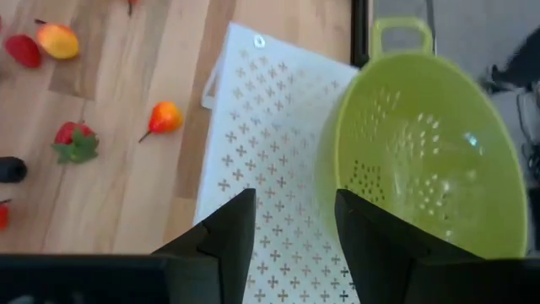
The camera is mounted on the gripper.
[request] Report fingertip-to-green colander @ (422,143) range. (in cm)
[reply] 14.4 cm
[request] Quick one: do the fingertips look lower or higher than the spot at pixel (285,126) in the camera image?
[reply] lower
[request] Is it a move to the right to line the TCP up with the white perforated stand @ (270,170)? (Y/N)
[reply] N
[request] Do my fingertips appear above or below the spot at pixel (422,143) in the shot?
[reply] below
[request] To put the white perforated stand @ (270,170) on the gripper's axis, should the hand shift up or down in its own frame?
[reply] down
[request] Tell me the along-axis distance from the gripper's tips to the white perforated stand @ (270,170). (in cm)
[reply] 7.6 cm
